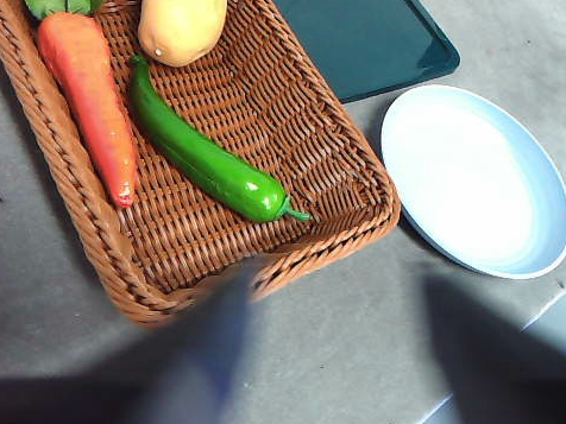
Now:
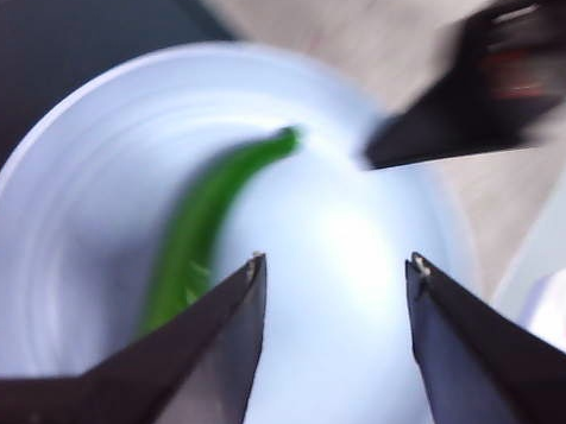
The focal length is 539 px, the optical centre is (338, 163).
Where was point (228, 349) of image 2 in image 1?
on the gripper
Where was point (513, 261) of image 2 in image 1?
out of view
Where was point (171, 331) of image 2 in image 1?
on the gripper
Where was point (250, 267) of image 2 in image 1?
on the gripper
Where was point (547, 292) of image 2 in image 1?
out of view
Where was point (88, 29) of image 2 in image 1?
[359, 1]
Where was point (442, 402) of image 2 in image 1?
on the gripper
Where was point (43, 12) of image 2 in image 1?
out of view
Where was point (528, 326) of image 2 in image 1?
out of view
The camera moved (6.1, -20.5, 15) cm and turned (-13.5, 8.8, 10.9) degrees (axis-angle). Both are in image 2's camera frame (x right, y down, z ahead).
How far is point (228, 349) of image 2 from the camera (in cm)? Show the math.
In image 1: it moves with the camera, so can't triangulate
Depth ≈ 9.8 cm
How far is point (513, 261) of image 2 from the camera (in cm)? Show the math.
In image 1: out of view, so can't triangulate
Depth ≈ 45.3 cm
